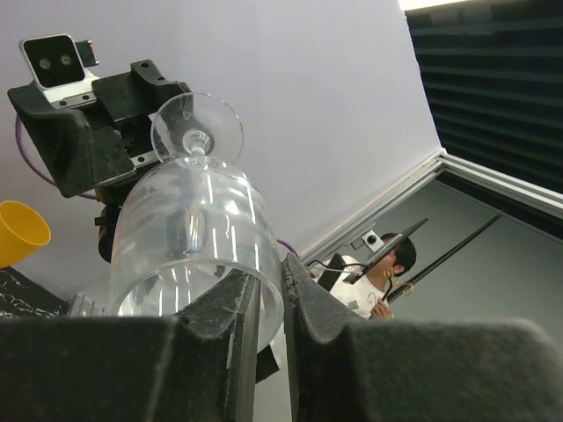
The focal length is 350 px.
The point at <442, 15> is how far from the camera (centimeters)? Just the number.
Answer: 231.5
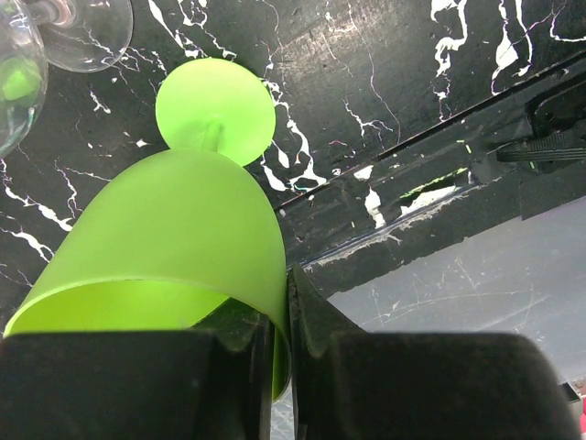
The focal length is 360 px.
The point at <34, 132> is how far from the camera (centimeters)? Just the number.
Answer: 23.4
